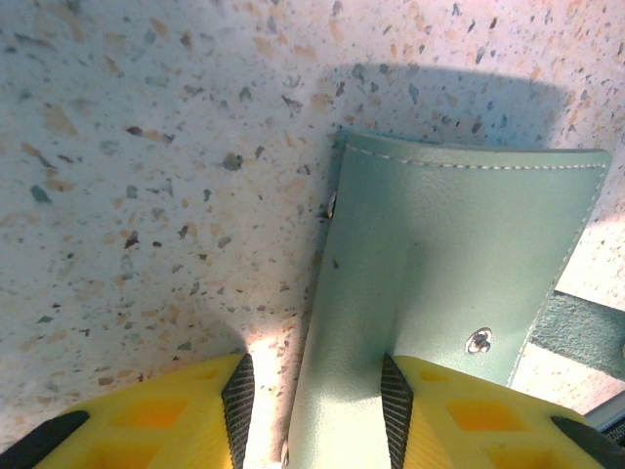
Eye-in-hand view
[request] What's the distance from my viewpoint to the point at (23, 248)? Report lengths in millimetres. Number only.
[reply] 60
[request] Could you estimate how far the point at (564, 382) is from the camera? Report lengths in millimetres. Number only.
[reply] 208
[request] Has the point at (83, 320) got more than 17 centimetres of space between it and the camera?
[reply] Nope.
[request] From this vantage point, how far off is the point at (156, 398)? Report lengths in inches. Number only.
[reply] 2.7
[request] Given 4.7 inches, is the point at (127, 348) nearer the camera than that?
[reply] Yep.
